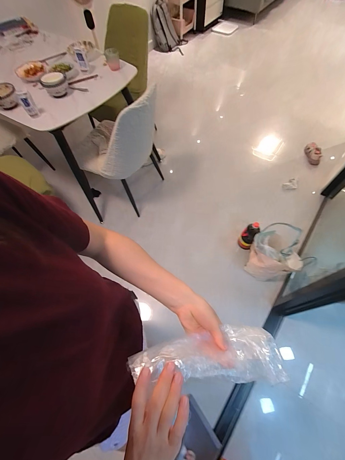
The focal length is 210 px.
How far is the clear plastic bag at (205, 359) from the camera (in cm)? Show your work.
Edge pixels: (128, 358), (281, 359)
Real span ≈ 25.9 cm
Apparent span = √((281 - 128)² + (359 - 358)²) = 153 px
Depth = focal length × real span / apparent span = 210 × 25.9 / 153 = 35.5 cm
